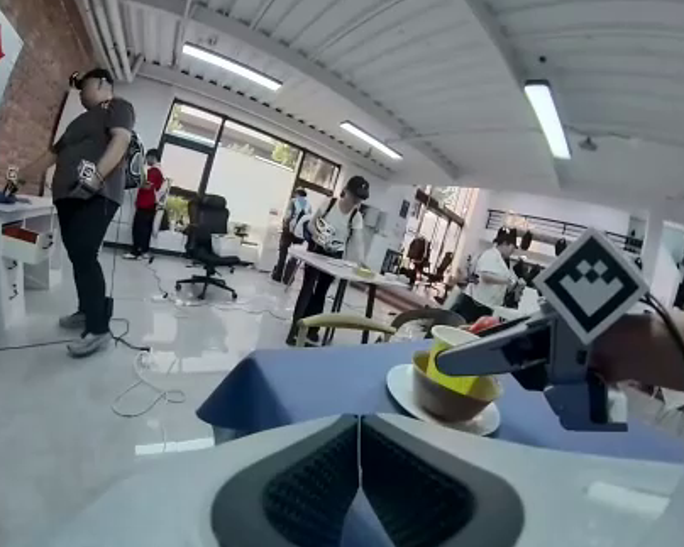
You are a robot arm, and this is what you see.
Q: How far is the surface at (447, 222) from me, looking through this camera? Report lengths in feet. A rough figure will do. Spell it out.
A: sixteen feet
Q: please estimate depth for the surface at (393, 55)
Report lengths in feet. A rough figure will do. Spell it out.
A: seven feet
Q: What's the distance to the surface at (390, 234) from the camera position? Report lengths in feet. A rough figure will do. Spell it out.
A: nineteen feet
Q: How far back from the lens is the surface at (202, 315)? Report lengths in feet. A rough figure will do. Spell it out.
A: seven feet
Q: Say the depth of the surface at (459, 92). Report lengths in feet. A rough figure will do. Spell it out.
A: eight feet
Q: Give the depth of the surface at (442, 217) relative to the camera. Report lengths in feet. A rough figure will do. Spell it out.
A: sixteen feet
